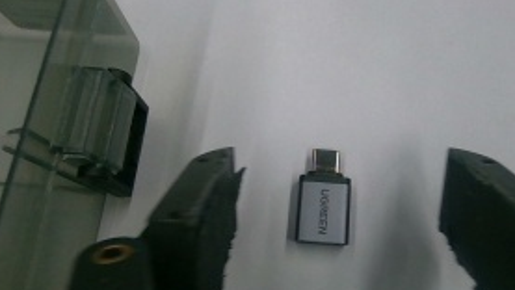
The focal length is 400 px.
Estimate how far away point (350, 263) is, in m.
0.11
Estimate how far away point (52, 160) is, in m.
0.08
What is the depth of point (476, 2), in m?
0.14
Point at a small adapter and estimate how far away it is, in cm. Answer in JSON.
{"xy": [326, 186], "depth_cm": 10.7}
